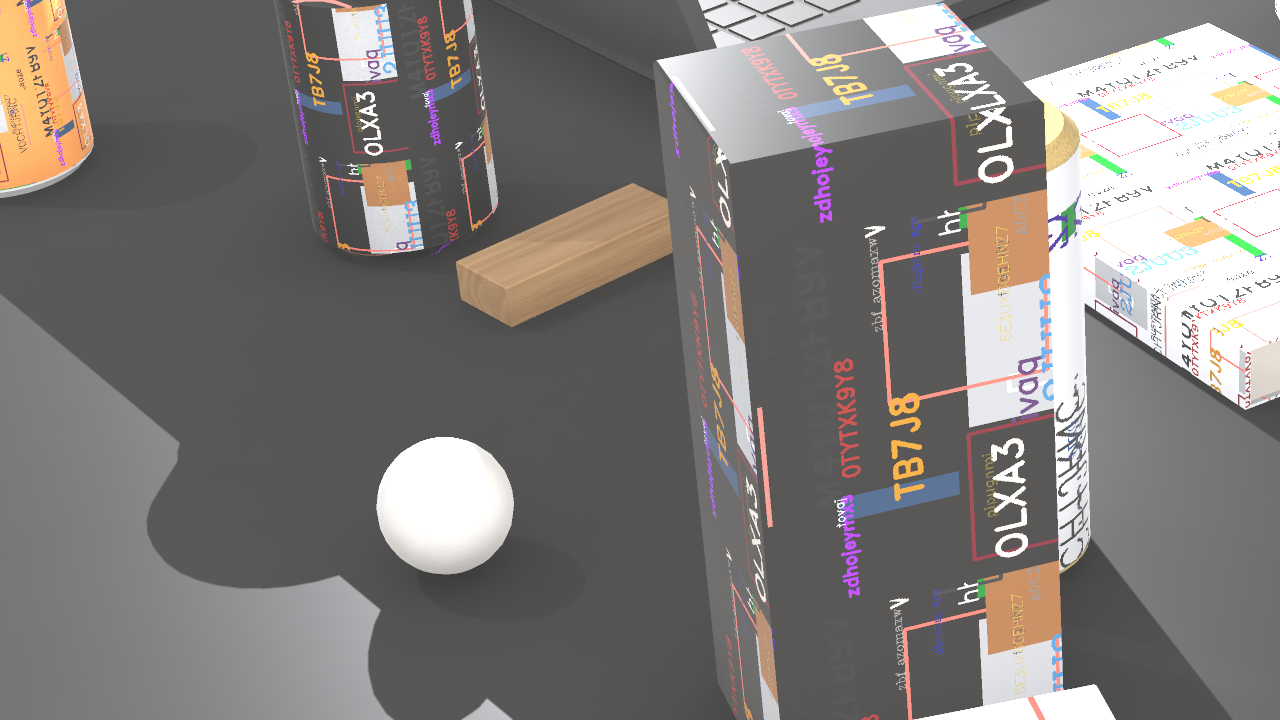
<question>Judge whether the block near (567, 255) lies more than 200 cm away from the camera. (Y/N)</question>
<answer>N</answer>
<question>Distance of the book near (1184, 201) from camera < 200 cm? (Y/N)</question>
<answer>Y</answer>
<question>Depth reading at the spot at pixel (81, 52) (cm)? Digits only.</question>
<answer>121.9</answer>
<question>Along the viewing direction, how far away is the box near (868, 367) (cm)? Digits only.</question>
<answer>67.3</answer>
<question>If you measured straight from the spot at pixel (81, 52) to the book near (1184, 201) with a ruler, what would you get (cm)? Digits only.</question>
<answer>49.7</answer>
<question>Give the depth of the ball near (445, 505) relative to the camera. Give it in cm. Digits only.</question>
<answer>82.1</answer>
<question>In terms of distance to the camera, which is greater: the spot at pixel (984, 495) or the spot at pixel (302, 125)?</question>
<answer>spot at pixel (302, 125)</answer>
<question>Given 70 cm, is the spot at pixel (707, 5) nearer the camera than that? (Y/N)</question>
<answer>N</answer>
